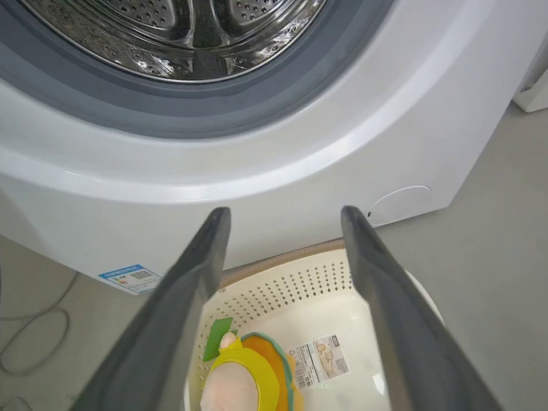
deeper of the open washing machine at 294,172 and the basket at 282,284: The basket.
